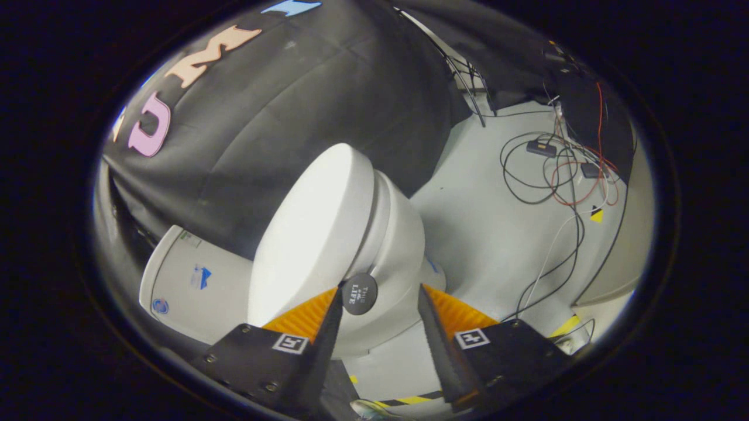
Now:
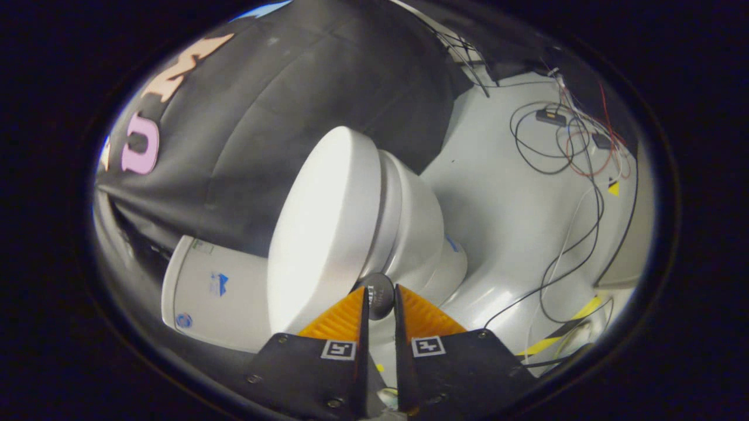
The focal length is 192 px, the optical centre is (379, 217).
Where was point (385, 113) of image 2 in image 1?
[384, 136]
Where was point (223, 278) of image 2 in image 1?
[206, 272]
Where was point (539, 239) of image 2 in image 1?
[516, 264]
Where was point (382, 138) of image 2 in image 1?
[378, 160]
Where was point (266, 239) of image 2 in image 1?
[251, 243]
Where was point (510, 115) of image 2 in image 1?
[502, 145]
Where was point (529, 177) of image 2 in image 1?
[513, 206]
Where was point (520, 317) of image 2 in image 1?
hidden
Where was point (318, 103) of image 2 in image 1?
[323, 118]
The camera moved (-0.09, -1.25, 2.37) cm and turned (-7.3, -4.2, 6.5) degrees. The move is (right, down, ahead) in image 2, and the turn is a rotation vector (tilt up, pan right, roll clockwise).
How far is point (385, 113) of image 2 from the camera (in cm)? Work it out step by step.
Match in image 1: (384, 136)
Lens distortion: too large to triangulate
Depth ≈ 58.0 cm
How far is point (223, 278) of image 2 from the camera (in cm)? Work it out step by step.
Match in image 1: (206, 272)
Lens distortion: too large to triangulate
Depth ≈ 36.4 cm
